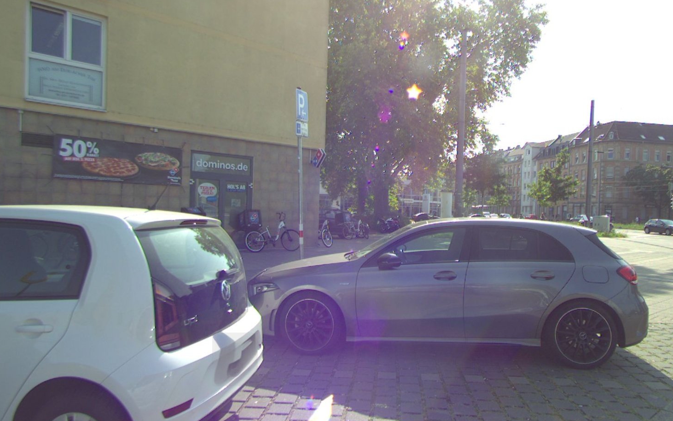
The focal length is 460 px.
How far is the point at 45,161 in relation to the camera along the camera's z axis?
430 inches

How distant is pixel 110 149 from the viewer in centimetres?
1176

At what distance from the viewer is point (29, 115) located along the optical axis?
35.1 ft

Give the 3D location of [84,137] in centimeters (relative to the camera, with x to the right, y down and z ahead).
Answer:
(-609, -170, 1140)

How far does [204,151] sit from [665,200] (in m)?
86.9

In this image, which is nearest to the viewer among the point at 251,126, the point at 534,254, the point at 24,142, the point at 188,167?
the point at 534,254

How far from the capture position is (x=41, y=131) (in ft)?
35.6

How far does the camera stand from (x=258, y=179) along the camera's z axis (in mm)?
14362

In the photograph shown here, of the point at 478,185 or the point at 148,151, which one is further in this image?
the point at 478,185

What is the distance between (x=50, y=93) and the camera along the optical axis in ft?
36.2

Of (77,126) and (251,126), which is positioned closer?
(77,126)

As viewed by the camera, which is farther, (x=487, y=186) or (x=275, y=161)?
(x=487, y=186)

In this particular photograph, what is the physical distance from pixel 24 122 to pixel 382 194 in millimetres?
24995

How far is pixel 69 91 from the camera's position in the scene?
11289mm

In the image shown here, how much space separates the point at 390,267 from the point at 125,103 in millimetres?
9838

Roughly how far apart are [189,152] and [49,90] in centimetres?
345

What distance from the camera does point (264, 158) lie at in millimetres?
14462

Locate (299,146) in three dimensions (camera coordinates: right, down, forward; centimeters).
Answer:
(-120, -206, 1528)

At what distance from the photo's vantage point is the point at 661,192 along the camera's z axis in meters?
75.6

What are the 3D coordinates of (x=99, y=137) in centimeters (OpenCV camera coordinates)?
(-585, -174, 1160)

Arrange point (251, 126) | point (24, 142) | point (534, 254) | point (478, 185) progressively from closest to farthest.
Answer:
point (534, 254) < point (24, 142) < point (251, 126) < point (478, 185)

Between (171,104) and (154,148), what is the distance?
1228 millimetres

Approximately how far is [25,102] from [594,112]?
36.7m
